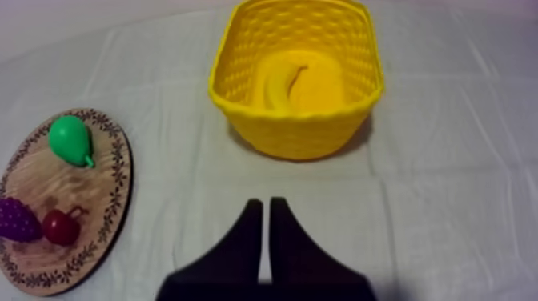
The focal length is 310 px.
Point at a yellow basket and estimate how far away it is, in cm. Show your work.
Position in the image: (297, 128)
Opposite edges: (208, 80), (383, 80)
Span in pixels = 383 − 208 = 175 px
Physical span ≈ 17.8 cm
Depth = focal length × physical span / span in pixels = 310 × 17.8 / 175 = 31.5 cm
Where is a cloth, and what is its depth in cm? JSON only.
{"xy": [449, 209], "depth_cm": 32.6}
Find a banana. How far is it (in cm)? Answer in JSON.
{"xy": [277, 86], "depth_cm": 42.9}
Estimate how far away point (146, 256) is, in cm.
32.3
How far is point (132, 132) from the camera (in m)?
0.415
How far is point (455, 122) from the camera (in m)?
0.387
